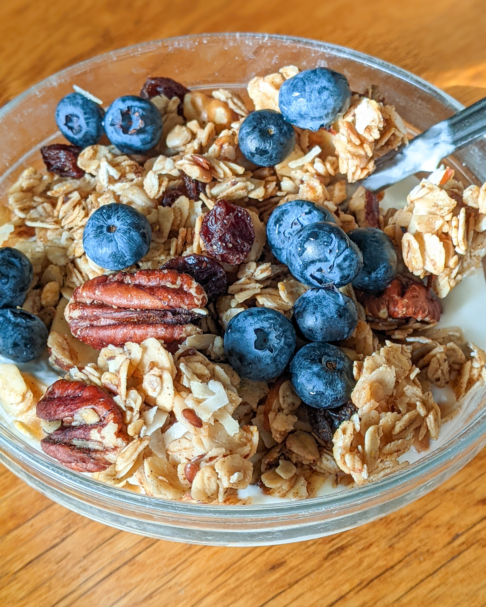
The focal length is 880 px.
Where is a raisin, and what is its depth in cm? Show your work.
Position in the image: (228, 232)
Endpoints: (220, 200), (234, 264)
Apparent size = sqrt((234 - 220)**2 + (264 - 200)**2) = 66 px
Real size ~ 1.4 cm
Depth = focal length * real size / apparent size = 880 * 1.4 / 66 = 18.7 cm
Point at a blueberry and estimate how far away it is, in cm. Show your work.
Position in the image: (323, 255)
Endpoints: (288, 245), (361, 267)
Apparent size = sqrt((361 - 288)**2 + (267 - 245)**2) = 76 px
Real size ~ 1.5 cm
Depth = focal length * real size / apparent size = 880 * 1.5 / 76 = 17.4 cm
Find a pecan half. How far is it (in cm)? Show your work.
Position in the image: (135, 308)
Endpoints: (65, 315), (207, 300)
Apparent size = sqrt((207 - 65)**2 + (315 - 300)**2) = 143 px
Real size ~ 2.9 cm
Depth = focal length * real size / apparent size = 880 * 2.9 / 143 = 17.8 cm
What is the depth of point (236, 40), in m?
0.235
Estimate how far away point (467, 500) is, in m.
0.200
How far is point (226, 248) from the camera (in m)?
0.182
